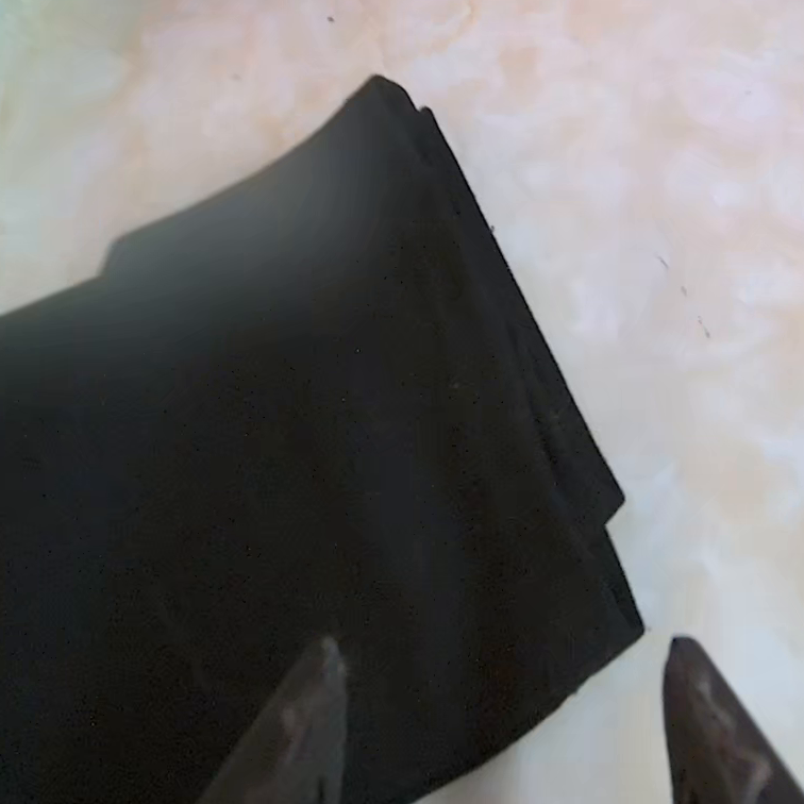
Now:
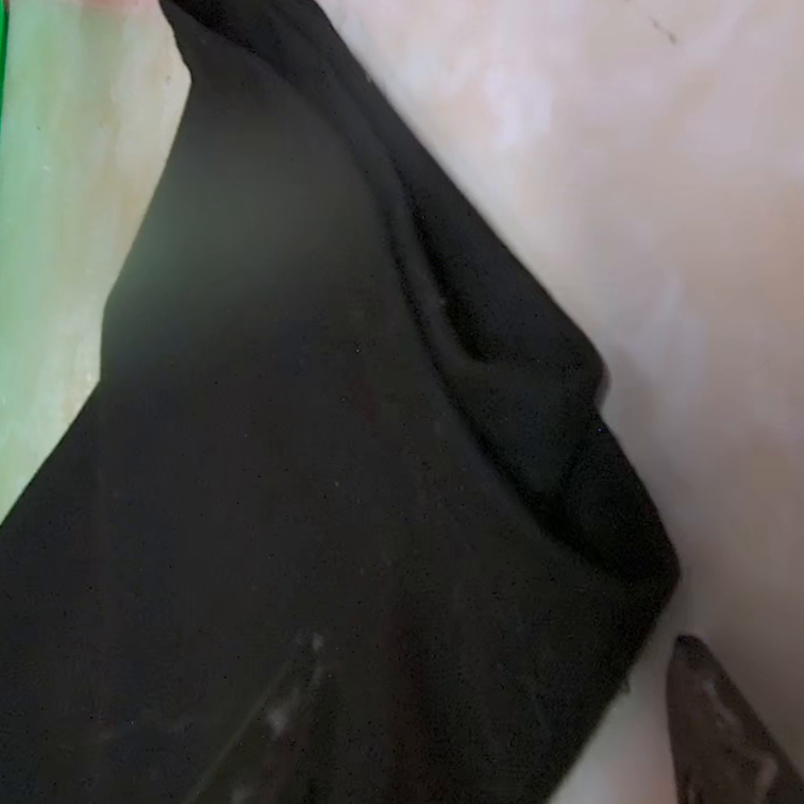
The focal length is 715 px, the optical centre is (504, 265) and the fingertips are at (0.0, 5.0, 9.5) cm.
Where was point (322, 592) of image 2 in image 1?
[345, 575]
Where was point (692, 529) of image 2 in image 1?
[649, 608]
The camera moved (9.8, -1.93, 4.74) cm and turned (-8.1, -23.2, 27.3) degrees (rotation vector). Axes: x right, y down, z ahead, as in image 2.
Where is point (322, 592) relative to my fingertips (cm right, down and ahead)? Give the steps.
In image 1: (345, 575)
Lens distortion: small
With the camera's turn undone = (345, 575) rotated by (8.1, 23.2, -27.3) degrees = (763, 440)
Parallax in x = 763 - 322 = 441 px
Pixels from centre = 763 - 504 = 259 px
Depth = (focal length * move right - pixels from centre * move ahead) / parallax = (715 * 9.8 - 259 * 4.74) / 441 = (7007 - 1227.66) / 441 = 5779.34 / 441 = 13.1 cm
Right of the camera ~ -3.3 cm
Down from the camera ~ 5.6 cm
Offset = (right, down, depth) - fingertips = (-3.3, 5.6, 13.1) - (0.0, 5.0, 9.5) = (-3.3, 0.6, 3.6) cm
Is that point where the fingertips would close? no
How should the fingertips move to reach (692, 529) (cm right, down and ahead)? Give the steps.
In image 1: (649, 608)
Lens distortion: small
With the camera's turn undone = (649, 608) rotated by (8.1, 23.2, -27.3) degrees = (1126, 360)
Parallax in x = 1126 - 692 = 434 px
Pixels from centre = 1126 - 504 = 622 px
Depth = (focal length * move right - pixels from centre * move ahead) / parallax = (715 * 9.8 - 622 * 4.74) / 434 = (7007 - 2948.28) / 434 = 4058.72 / 434 = 9.4 cm
Right of the camera ~ 2.5 cm
Down from the camera ~ 3.2 cm
Offset = (right, down, depth) - fingertips = (2.5, 3.2, 9.4) - (0.0, 5.0, 9.5) = (2.5, -1.8, -0.1) cm
Is that point where the fingertips would close? maybe
